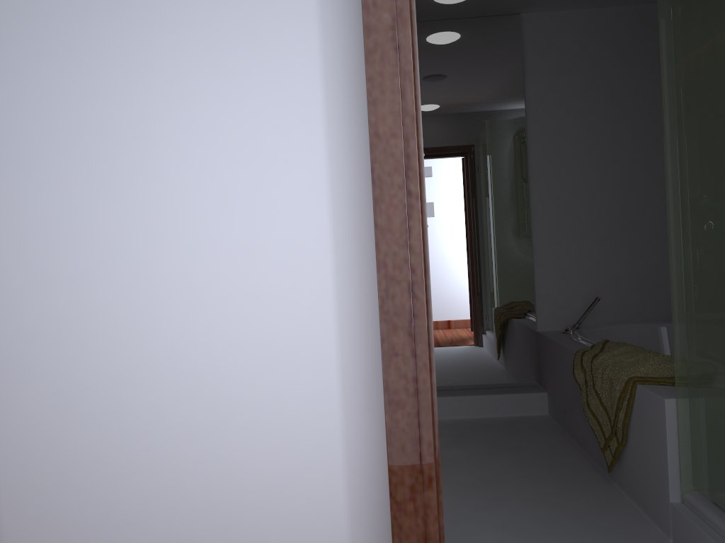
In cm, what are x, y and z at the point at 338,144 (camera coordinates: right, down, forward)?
(-4, -23, 111)

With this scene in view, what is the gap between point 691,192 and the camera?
184 cm

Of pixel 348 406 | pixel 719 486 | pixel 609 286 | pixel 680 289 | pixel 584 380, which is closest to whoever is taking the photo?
pixel 348 406

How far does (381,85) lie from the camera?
1.06 meters

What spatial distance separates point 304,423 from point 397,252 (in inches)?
14.0

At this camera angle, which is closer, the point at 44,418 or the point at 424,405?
the point at 424,405

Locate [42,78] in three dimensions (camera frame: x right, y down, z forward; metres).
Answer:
(-0.58, -0.35, 1.14)

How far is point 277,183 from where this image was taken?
1.12 m

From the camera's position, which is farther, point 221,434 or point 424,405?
point 221,434

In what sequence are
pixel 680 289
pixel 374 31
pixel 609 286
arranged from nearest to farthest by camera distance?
1. pixel 374 31
2. pixel 680 289
3. pixel 609 286

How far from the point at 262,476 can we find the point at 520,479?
1.73 metres

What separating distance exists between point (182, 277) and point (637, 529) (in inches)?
69.2

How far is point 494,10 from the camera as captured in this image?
11.8ft

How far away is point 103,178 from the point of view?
1.14 meters

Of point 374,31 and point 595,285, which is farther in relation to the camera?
point 595,285

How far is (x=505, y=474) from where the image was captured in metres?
2.65

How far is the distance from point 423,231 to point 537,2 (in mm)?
2958

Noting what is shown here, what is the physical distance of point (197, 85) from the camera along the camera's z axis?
1125 mm

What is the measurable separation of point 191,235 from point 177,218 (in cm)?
4

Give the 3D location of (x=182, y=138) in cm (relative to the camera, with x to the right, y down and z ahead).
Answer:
(-32, -24, 113)

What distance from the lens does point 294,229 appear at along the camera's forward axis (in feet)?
3.68

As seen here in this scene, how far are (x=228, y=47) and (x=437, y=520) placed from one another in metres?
0.91

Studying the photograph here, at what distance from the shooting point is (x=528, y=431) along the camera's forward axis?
10.6ft
